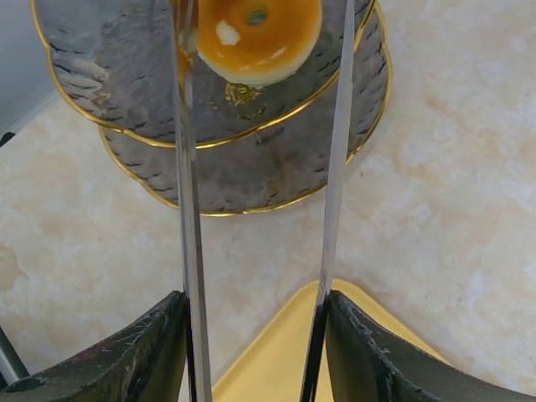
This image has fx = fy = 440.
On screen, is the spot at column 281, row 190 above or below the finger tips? above
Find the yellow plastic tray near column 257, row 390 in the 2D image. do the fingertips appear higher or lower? higher
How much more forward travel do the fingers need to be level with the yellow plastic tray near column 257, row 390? 41 millimetres
